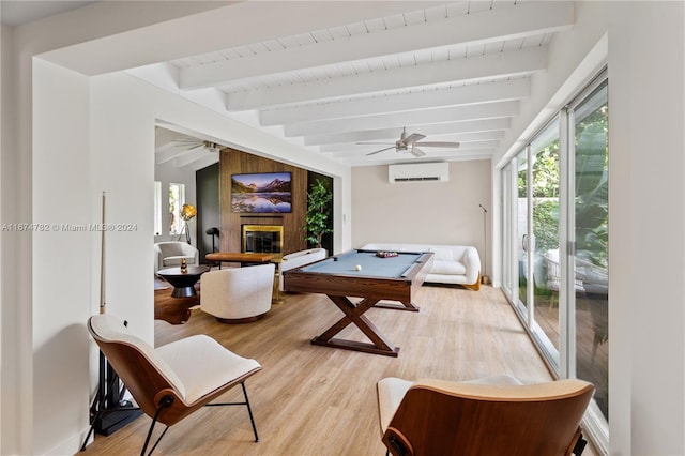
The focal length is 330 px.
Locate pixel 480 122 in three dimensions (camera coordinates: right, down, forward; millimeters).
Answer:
(1735, -1330, 4129)

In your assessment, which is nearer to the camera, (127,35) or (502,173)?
(127,35)

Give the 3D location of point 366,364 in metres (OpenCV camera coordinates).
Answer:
(0.22, 1.22, 2.92)

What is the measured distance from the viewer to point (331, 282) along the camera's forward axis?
2.97 metres

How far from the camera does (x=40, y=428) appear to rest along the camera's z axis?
169 centimetres

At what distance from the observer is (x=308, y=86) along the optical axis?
305 cm

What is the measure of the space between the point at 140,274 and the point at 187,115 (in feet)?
4.62

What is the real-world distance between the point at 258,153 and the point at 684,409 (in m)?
4.00

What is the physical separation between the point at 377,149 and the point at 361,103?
2.13m

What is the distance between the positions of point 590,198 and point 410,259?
232 cm

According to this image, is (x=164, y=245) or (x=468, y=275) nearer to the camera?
(x=468, y=275)

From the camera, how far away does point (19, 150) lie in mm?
1631

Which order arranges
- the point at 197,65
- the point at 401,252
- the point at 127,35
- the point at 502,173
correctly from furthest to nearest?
the point at 502,173 > the point at 401,252 > the point at 197,65 > the point at 127,35

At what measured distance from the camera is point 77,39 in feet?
5.07

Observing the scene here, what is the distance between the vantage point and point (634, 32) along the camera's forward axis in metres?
1.17

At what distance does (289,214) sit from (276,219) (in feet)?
1.21

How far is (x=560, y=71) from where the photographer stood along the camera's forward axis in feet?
6.85

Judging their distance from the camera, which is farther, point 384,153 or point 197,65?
point 384,153

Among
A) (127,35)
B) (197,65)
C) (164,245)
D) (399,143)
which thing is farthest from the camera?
(164,245)

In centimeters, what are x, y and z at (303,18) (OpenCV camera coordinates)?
(-16, -87, 136)

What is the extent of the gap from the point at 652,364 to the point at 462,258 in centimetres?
508

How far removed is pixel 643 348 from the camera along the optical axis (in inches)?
44.2

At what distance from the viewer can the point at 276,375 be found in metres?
2.72
